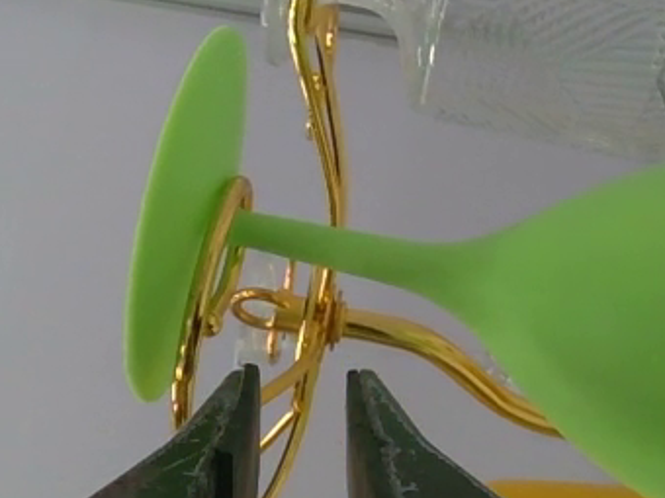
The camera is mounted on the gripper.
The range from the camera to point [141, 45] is 29.4 in.
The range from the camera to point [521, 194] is 28.8 in.
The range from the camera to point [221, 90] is 6.1 in.
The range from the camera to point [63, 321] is 27.1 in.
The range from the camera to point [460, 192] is 28.7 in.
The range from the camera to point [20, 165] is 28.3 in.
